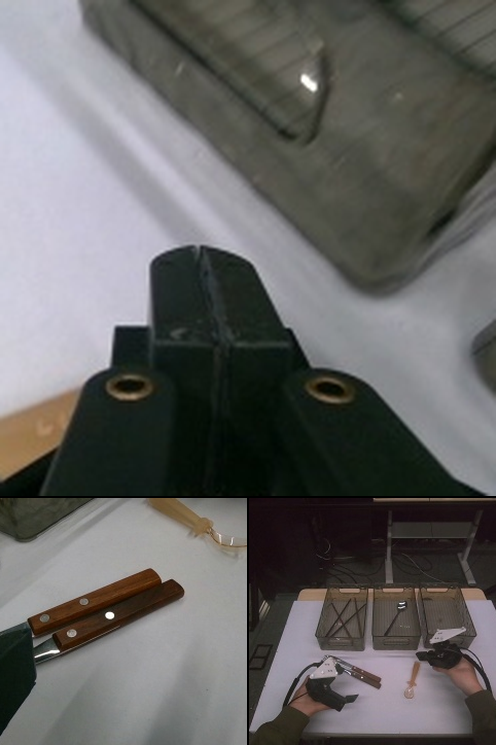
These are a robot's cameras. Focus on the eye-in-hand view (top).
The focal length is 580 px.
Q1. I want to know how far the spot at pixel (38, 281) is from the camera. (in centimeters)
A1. 15.4 cm

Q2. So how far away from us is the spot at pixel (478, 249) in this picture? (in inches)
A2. 6.8 in

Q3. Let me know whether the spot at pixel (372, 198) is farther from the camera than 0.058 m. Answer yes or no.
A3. Yes

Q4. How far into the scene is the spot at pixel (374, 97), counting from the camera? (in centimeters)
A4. 11.9 cm

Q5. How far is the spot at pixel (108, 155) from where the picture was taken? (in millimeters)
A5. 178 mm

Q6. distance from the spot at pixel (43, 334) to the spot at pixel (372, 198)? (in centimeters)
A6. 8.8 cm

